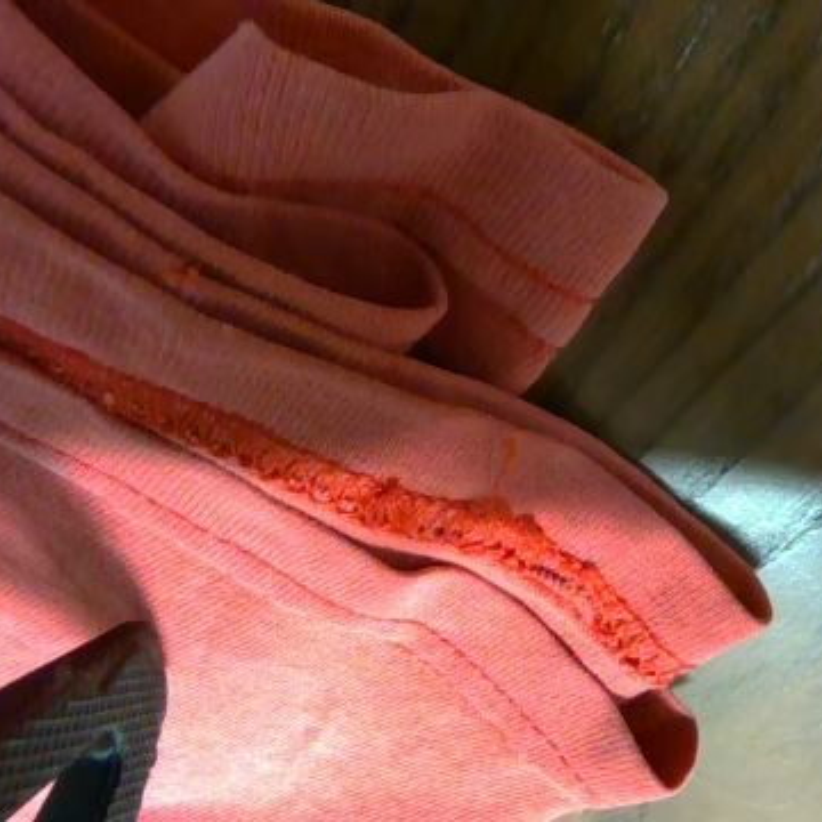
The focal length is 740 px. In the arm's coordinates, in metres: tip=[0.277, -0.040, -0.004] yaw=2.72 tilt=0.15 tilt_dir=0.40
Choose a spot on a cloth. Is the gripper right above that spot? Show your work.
Cloth: pixel (211, 254)
Spot straight below the gripper: (521, 666)
Gap right in the picture ≈ -0.023 m
Gap up in the picture ≈ 0.060 m
Picture right, in the arm's axes = (cos(yaw), sin(yaw)) = (cos(2.72), sin(2.72)) = (-0.912, 0.409)
Picture up, in the arm's axes = (-sin(yaw), cos(yaw)) = (-0.409, -0.912)
Move = gap right · picture right + gap up · picture up = -0.023 · (-0.912, 0.409) + 0.060 · (-0.409, -0.912) = (-0.004, -0.064) m
Target = tip + move = (0.277, -0.040) + (-0.004, -0.064) = (0.273, -0.104) m
Distance to move = √((-0.004)² + (-0.064)²) = 0.064 m
Lined up (within 0.02 m)? 0.064 ≥ 0.02, so no
